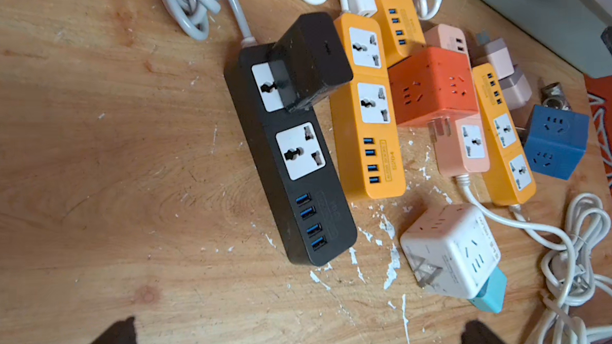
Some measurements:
* **the black plug block @ (296, 171) measured width (inches):** 2.2
* **est. length of the black plug block @ (296, 171) (inches):** 6.1
